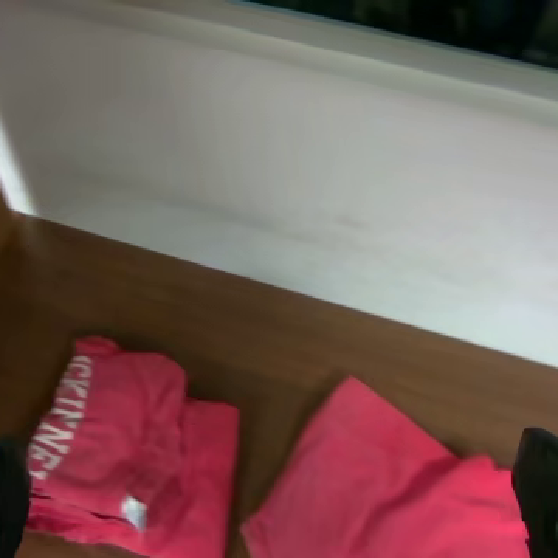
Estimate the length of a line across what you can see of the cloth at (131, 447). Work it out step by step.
True size: about 22.4 cm
Edge pixels: (37, 429), (233, 468)
Size in the image = sqrt((233 - 37)^2 + (468 - 429)^2) = 200 px
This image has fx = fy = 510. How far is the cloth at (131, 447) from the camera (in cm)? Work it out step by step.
Distance = focal length * true size / size in the image = 510 * 22.4 / 200 = 57.1 cm
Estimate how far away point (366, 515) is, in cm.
57.8
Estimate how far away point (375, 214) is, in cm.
62.6
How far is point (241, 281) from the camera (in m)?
0.788
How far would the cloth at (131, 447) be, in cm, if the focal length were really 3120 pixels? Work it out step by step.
Distance = focal length * true size / size in the image = 3120 * 22.4 / 200 = 349.4 cm
